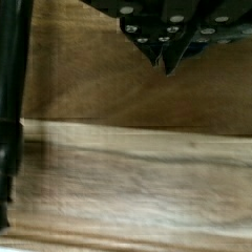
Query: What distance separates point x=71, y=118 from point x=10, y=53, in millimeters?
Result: 75
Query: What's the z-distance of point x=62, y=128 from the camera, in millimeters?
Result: 235
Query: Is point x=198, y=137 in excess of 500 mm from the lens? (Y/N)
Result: N
